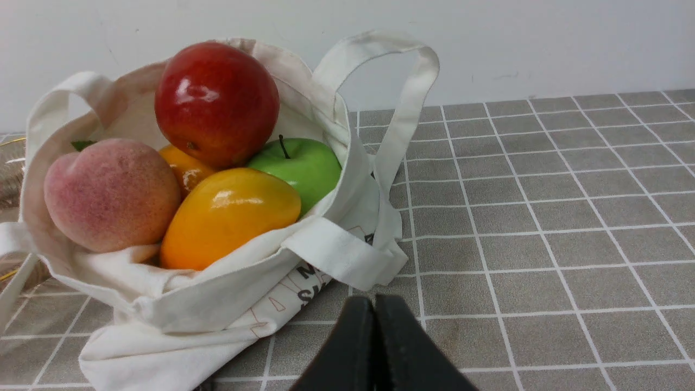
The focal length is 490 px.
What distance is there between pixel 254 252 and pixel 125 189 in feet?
0.27

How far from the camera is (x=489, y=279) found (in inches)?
12.97

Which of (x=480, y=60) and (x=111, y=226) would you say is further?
(x=480, y=60)

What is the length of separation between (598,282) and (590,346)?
2.16 inches

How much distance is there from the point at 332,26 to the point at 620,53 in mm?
306

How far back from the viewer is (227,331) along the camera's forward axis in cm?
28.0

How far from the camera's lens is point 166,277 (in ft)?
0.86

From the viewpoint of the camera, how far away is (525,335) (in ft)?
0.96

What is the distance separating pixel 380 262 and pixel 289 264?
5.3 cm

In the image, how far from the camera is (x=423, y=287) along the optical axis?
32.6 cm

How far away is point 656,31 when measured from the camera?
0.51 metres

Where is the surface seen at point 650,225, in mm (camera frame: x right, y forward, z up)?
(227, 368, -18)

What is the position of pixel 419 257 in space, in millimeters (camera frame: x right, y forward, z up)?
(52, 350, -41)

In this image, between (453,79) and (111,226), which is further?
(453,79)

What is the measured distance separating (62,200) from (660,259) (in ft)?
1.25

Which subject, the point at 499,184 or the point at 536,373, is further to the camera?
the point at 499,184

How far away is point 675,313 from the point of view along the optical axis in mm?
301

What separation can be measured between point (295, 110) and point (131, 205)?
0.14 metres

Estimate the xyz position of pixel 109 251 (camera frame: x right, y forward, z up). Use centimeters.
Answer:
(-13.9, 28.9, -3.0)

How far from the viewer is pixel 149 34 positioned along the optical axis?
20.17 inches

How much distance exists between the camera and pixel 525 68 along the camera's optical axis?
0.54 meters
